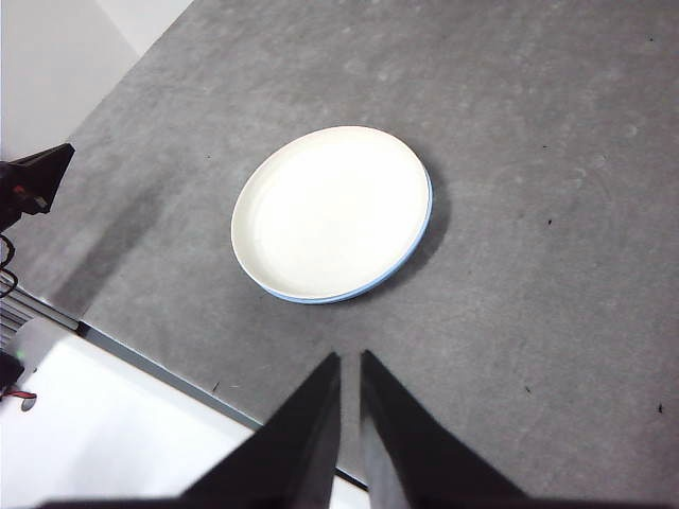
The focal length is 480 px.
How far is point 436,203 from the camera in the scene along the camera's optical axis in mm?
465

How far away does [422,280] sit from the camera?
1.388 ft

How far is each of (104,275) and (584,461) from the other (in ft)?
1.734

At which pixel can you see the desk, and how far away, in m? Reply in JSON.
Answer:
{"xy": [552, 159], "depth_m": 0.446}

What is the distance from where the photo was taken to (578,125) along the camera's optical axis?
0.457 meters

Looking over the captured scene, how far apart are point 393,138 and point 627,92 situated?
0.741 ft

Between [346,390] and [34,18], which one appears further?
[34,18]

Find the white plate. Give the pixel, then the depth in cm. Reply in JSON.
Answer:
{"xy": [330, 208], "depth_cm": 49.8}

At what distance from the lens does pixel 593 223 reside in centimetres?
39.8

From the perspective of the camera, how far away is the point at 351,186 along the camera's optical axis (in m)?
0.503

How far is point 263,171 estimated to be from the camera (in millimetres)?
532

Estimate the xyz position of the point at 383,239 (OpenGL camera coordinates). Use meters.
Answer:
(0.034, 0.013, -0.451)

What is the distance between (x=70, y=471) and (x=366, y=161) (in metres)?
0.409

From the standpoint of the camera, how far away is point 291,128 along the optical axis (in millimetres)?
608

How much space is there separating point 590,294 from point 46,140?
1.469 m

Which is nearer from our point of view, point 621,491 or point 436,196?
point 621,491

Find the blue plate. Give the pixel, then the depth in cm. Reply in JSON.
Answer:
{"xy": [416, 237], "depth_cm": 41.7}

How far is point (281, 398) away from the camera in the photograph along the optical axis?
0.410 m

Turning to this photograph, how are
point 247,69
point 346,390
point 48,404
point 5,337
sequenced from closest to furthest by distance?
point 346,390 → point 48,404 → point 5,337 → point 247,69

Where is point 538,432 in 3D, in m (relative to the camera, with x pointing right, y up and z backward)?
(0.131, -0.123, -0.330)
